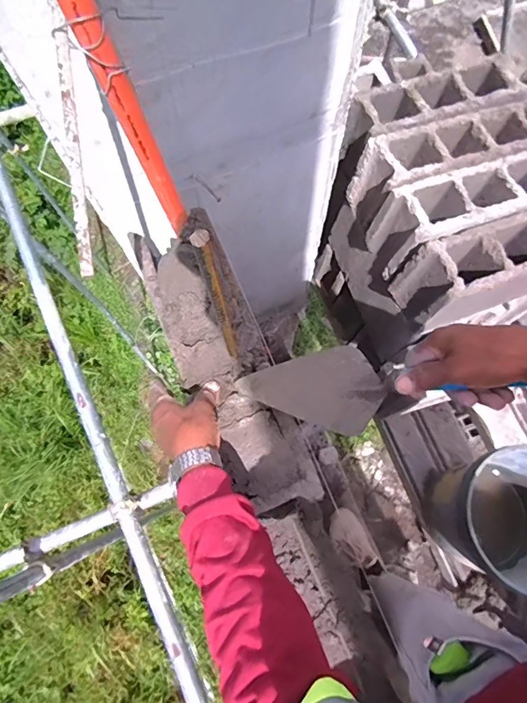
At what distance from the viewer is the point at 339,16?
0.506 m

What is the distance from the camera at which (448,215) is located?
919 millimetres

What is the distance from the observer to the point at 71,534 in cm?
131.1

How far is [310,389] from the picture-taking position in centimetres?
52.7

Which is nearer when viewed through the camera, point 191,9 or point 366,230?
point 191,9

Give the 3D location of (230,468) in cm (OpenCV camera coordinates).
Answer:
(-4.1, 14.6, 53.9)

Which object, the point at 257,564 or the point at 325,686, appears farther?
the point at 257,564

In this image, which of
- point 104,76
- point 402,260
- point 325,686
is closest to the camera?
point 325,686

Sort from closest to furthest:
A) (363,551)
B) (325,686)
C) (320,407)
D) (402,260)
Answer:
(325,686) → (320,407) → (402,260) → (363,551)

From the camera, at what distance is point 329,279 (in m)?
1.432

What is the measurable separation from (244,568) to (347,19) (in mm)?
614

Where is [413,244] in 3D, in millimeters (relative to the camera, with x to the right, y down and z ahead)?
(302, -216, 869)

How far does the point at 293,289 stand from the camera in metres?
1.344

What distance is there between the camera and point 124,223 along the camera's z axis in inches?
27.98

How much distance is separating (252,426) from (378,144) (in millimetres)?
709

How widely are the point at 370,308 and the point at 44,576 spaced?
1.217 metres

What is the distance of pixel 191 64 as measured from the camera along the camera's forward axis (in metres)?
0.492

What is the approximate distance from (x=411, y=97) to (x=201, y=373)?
34.13 inches

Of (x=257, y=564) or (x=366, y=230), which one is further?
(x=366, y=230)

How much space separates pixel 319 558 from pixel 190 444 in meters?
0.382

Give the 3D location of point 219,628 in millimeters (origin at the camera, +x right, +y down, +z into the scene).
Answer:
(-36, 228, 354)

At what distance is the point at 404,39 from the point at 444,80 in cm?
136.8

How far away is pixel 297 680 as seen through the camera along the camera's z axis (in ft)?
1.044
